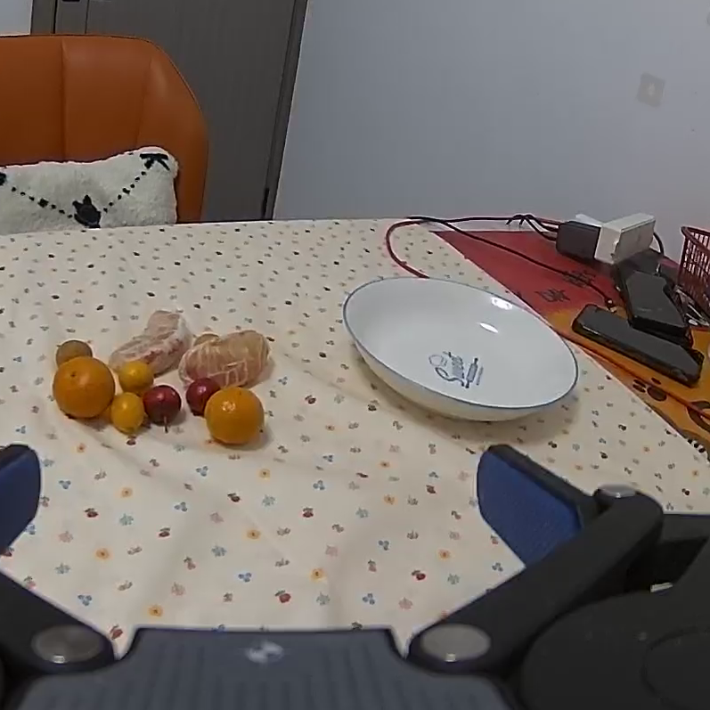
Answer farther or closer: relative to the camera, which way must the fruit at 84,387 move to reach the pillow at 134,186?
farther
is the fruit at 84,387 more than 2 cm across
Yes or no?
yes
Relative to the fruit at 84,387, is the white bowl at 460,351 on the left or the right in the image?
right
Tell me which way the pillow at 134,186 should move sideways to be centred in the frame.
right
Is the white bowl at 460,351 at a smaller or larger distance from the camera than the pillow at 134,186? Say closer or farther.
closer
